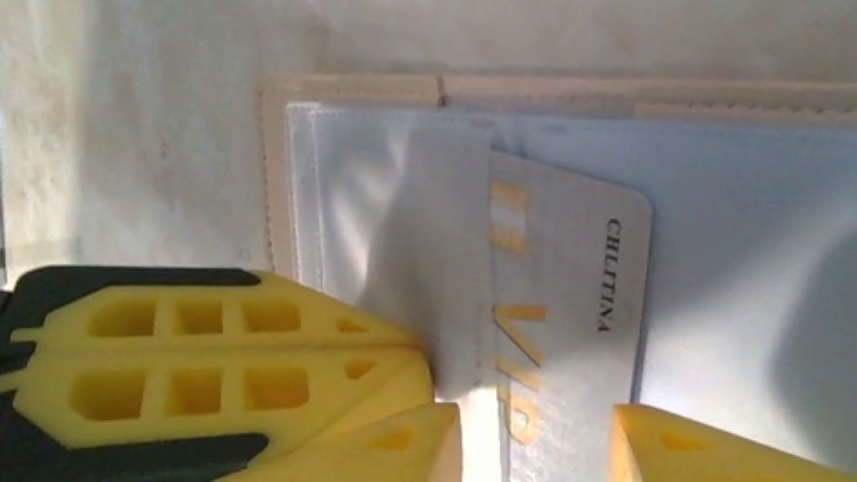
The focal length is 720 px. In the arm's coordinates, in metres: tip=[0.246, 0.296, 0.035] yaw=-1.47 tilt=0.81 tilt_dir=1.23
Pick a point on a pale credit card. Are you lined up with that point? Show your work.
Pale credit card: pixel (571, 234)
Spot straight below the gripper: (643, 383)
Offset right in the image: about -0.015 m
Offset up in the image: about 0.022 m
Image right, in the arm's axes = (cos(yaw), sin(yaw)) = (cos(-1.47), sin(-1.47)) = (0.101, -0.995)
Image up, in the arm's axes = (-sin(yaw), cos(yaw)) = (0.995, 0.101)
Move = offset right * image right + offset up * image up = -0.015 * (0.101, -0.995) + 0.022 * (0.995, 0.101) = (0.020, 0.017) m
New position = tip + move = (0.246, 0.296) + (0.020, 0.017) = (0.266, 0.313) m
Length of the move = sqrt(0.020^2 + 0.017^2) = 0.026 m
Lined up (within 0.02 m)? 0.026 >= 0.02, so no
